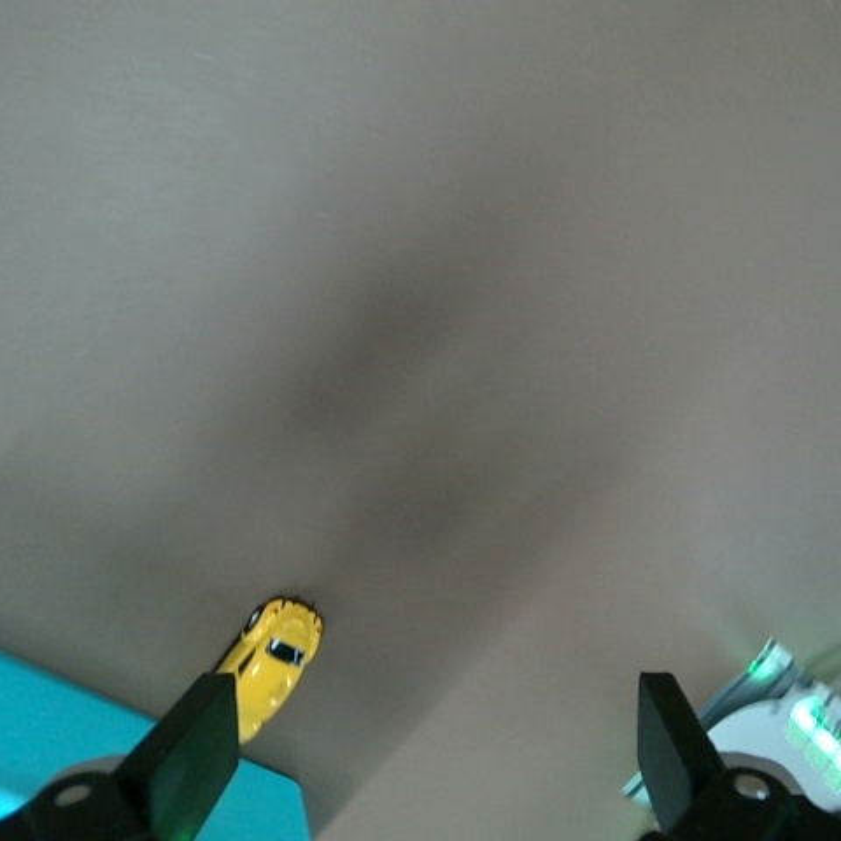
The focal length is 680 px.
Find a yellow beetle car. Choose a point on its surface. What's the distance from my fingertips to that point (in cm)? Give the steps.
Where the fingertips would meet: pixel (439, 684), depth ≈ 16.4 cm
Yellow beetle car: pixel (272, 652), depth ≈ 43.1 cm
Ahead = object depth - fingertip depth = 43.1 - 16.4 = 26.7 cm
Right of the fingertips ≈ -12.3 cm
Down from the fingertips ≈ 8.1 cm
Straight-line distance = √(ahead² + right² + down²) = √(26.7² + (-12.3)² + 8.1²) = 30.5 cm
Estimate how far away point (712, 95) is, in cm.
42.2
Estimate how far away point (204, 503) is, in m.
0.417
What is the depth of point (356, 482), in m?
0.440
